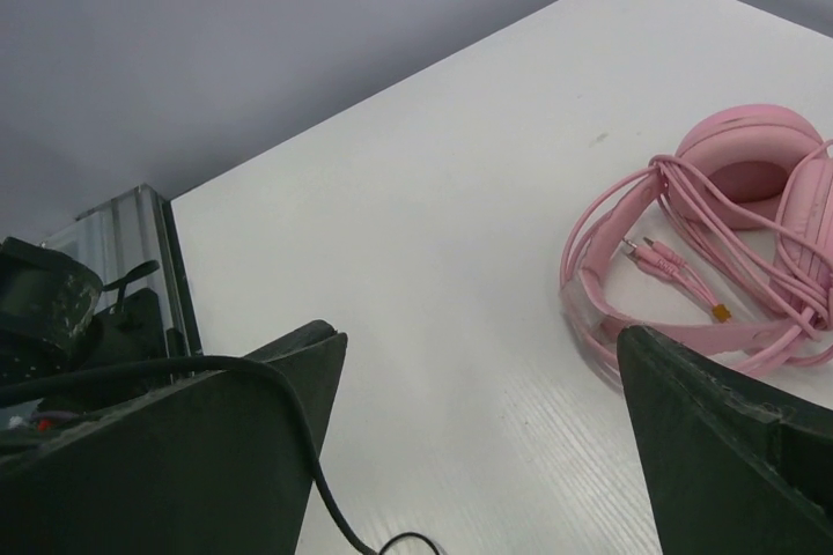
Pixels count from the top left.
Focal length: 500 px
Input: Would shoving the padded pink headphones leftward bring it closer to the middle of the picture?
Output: yes
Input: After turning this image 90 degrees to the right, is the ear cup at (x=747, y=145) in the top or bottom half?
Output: bottom
